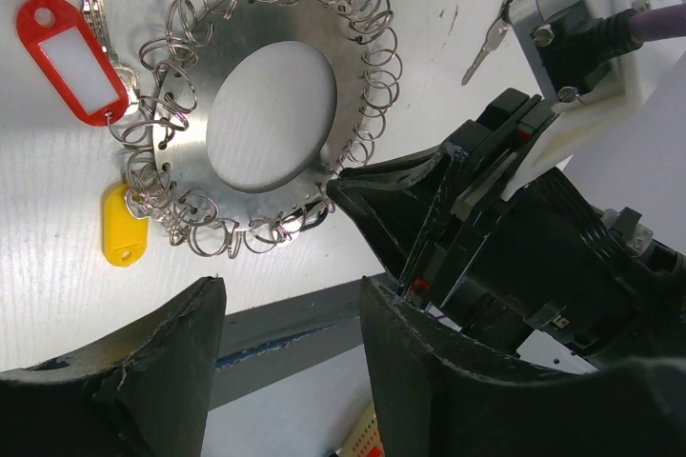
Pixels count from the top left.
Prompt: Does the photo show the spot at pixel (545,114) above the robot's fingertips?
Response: Yes.

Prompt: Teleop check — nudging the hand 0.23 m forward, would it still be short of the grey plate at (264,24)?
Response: No.

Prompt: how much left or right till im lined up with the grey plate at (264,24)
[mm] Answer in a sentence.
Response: To line the gripper up with the grey plate at (264,24), it needs to move 12 mm left.

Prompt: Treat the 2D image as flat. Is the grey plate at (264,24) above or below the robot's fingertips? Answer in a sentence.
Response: The grey plate at (264,24) appears above the robot's fingertips in the 2D image.

